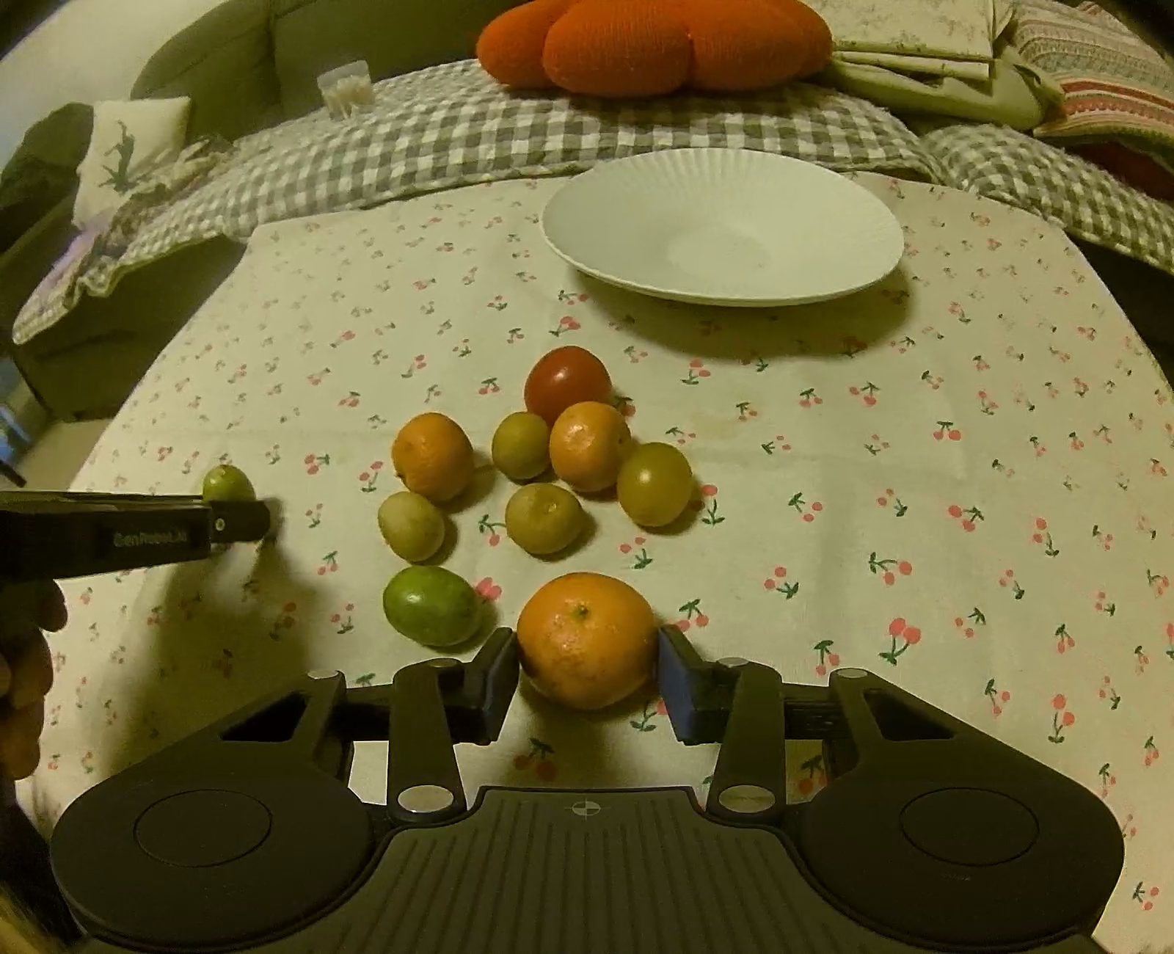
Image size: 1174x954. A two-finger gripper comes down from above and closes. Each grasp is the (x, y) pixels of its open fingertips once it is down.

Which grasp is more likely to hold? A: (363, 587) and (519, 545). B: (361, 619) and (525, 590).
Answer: B

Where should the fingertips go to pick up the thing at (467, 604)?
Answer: [[434, 676], [442, 558]]

